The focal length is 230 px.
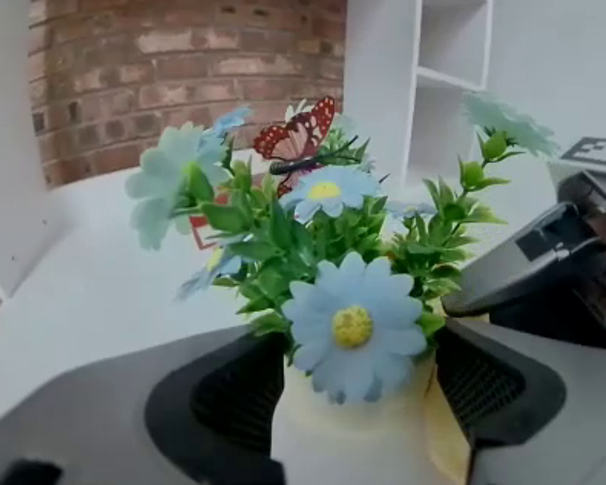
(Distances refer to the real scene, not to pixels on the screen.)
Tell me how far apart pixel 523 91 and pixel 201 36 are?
31.04 inches

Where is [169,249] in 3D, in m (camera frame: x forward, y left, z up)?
(0.333, 0.193, -0.013)

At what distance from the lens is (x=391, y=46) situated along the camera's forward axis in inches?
12.66

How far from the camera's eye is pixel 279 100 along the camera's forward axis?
21.14 inches

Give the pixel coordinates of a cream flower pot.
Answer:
(358, 461)

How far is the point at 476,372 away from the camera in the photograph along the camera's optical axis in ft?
0.185

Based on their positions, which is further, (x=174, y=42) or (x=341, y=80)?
(x=341, y=80)

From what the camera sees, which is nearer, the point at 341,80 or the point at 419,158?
the point at 341,80

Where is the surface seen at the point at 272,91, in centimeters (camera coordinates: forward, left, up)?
(51.8, 9.3, 37.1)

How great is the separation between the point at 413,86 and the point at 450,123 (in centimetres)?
28.1

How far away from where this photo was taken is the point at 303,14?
1.411 feet

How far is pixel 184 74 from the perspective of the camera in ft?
1.412

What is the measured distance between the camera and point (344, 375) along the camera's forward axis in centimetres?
6.6

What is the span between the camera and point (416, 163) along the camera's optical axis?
624mm

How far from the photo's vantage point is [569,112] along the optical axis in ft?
0.819

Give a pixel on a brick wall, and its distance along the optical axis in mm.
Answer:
[175,48], 392 mm

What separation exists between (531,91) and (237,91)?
735 mm

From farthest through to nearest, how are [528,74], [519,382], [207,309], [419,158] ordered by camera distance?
[419,158] → [528,74] → [207,309] → [519,382]

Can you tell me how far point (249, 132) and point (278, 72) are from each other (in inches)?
6.62
